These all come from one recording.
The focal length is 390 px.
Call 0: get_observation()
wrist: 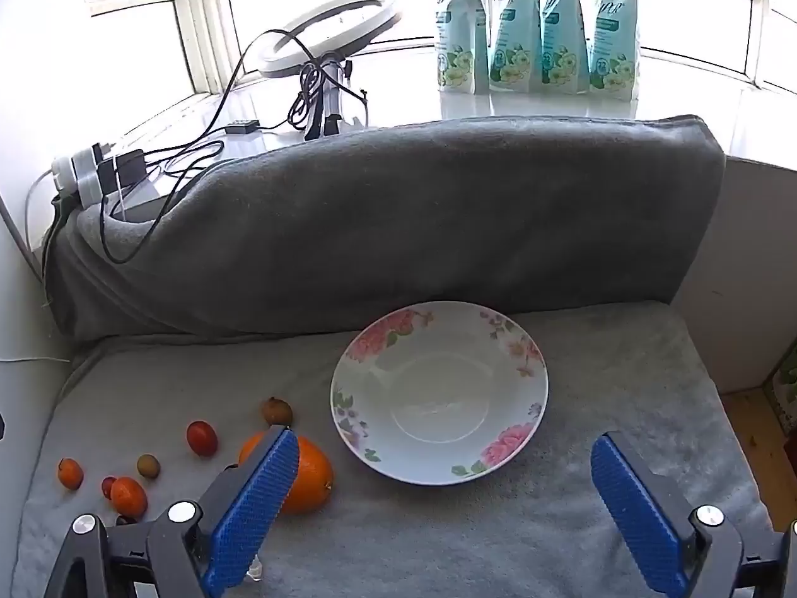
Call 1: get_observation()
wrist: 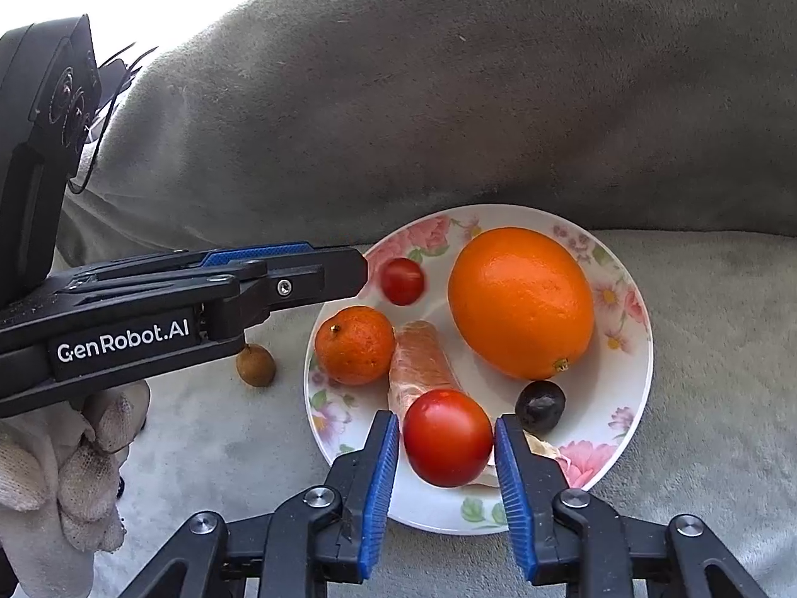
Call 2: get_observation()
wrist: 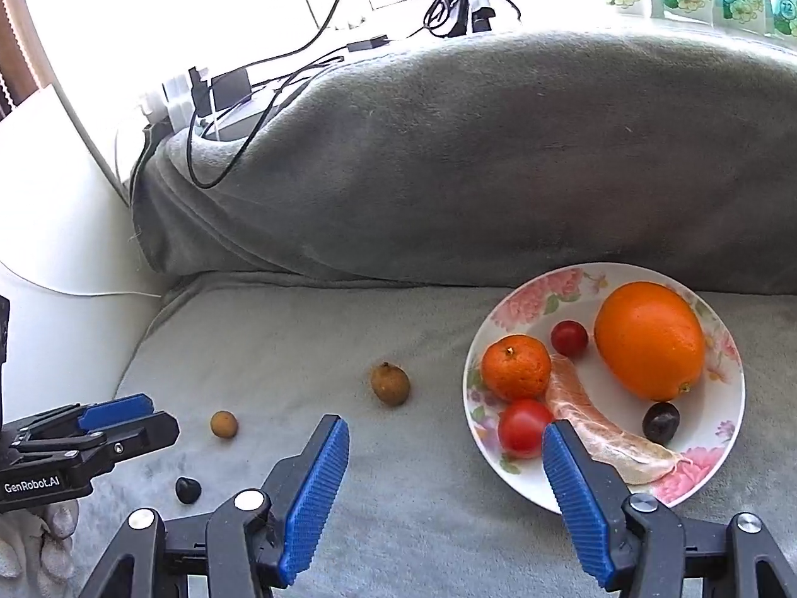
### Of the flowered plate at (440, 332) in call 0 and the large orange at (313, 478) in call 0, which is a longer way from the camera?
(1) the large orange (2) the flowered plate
(2)

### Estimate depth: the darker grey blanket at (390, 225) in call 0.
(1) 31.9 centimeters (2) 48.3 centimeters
(1)

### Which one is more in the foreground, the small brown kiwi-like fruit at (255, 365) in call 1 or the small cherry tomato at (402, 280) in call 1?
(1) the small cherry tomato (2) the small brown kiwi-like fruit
(1)

